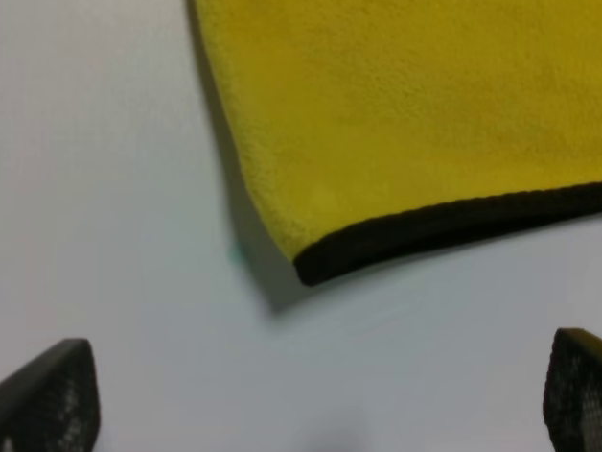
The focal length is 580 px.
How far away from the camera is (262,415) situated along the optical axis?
0.649 ft

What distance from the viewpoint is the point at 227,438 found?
0.195 m

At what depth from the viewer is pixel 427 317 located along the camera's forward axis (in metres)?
0.216

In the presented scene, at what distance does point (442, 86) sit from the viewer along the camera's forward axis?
199 mm

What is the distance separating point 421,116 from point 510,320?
90 millimetres

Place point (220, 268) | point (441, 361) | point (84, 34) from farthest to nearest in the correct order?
point (441, 361) > point (220, 268) > point (84, 34)

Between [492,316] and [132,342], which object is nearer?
[132,342]

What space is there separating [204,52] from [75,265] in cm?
7.4

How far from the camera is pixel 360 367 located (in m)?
0.209

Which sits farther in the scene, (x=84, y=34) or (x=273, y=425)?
(x=273, y=425)

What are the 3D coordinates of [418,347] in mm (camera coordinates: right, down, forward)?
(43, 45, 216)

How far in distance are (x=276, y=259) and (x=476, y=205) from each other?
69mm

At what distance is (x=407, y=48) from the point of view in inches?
7.65

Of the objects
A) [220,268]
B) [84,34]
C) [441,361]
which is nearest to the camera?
[84,34]

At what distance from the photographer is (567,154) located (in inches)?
8.46

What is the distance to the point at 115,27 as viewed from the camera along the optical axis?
0.552ft

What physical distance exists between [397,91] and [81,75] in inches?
3.86

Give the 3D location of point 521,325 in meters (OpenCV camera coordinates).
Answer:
(0.087, 0.039, 0.231)

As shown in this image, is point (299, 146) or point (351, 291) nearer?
point (299, 146)

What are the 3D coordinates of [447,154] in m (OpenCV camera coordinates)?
(0.050, -0.025, 0.200)

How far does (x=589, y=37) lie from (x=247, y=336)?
165mm

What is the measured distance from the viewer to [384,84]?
193mm

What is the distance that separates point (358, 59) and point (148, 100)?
68 mm
